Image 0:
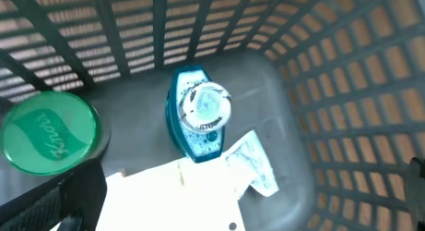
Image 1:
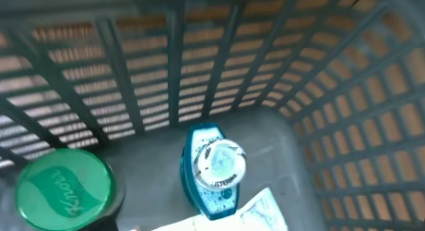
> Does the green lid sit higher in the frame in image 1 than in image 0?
No
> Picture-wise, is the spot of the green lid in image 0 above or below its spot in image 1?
Above
